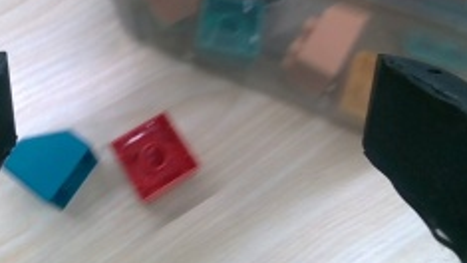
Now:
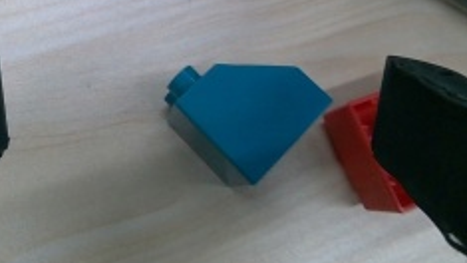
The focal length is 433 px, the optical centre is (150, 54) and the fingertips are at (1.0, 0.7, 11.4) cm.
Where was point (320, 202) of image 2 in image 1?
[120, 209]
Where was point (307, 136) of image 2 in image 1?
[108, 168]
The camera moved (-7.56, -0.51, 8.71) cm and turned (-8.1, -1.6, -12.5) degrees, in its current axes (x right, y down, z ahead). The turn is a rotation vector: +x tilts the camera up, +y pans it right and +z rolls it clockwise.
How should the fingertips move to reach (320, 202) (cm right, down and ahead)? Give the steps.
In image 1: (120, 209)
Lens distortion: small
With the camera's turn undone = (120, 209) rotated by (8.1, 1.6, 12.5) degrees = (108, 135)
Shift in x = 108 - 320 = -212 px
Pixels from centre = 108 - 150 = -42 px
Depth = (focal length * move right - pixels from centre * move ahead) / shift = (433 * (-7.56) - (-42) * 8.71) / (-212) = (-3273.48 - (-365.82)) / (-212) = -2907.66 / (-212) = 13.7 cm
Right of the camera = (x - centre x) * depth / focal length = (320 - 150) * 13.7 / 433 = 5.4 cm
Down from the camera = (y - centre y) * depth / focal length = (202 - 54) * 13.7 / 433 = 4.7 cm
Offset = (right, down, depth) - fingertips = (5.4, 4.7, 13.7) - (1.0, 0.7, 11.4) = (4.4, 4.0, 2.3) cm
Between the fingers? no
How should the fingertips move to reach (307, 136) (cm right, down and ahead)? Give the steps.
In image 1: (108, 168)
Lens distortion: small
With the camera's turn undone = (108, 168) rotated by (8.1, 1.6, 12.5) degrees = (105, 95)
Shift in x = 105 - 307 = -202 px
Pixels from centre = 105 - 150 = -45 px
Depth = (focal length * move right - pixels from centre * move ahead) / shift = (433 * (-7.56) - (-45) * 8.71) / (-202) = (-3273.48 - (-391.95)) / (-202) = -2881.53 / (-202) = 14.3 cm
Right of the camera = (x - centre x) * depth / focal length = (307 - 150) * 14.3 / 433 = 5.2 cm
Down from the camera = (y - centre y) * depth / focal length = (136 - 54) * 14.3 / 433 = 2.7 cm
Offset = (right, down, depth) - fingertips = (5.2, 2.7, 14.3) - (1.0, 0.7, 11.4) = (4.2, 2.0, 2.9) cm
Between the fingers? no
